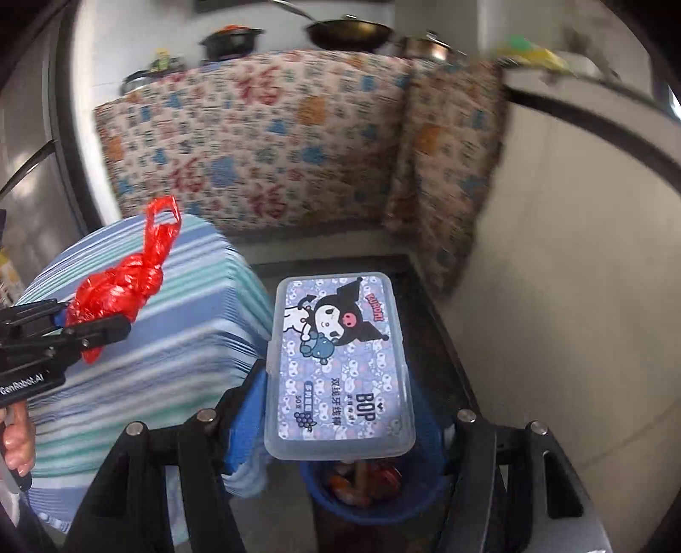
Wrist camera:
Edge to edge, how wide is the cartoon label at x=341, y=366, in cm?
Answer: Approximately 4.8 centimeters.
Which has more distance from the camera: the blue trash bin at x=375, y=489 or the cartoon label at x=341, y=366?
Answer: The blue trash bin.
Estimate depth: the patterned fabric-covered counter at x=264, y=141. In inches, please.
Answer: Approximately 24.2 inches.
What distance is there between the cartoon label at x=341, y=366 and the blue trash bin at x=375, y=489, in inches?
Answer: Approximately 22.0 inches.
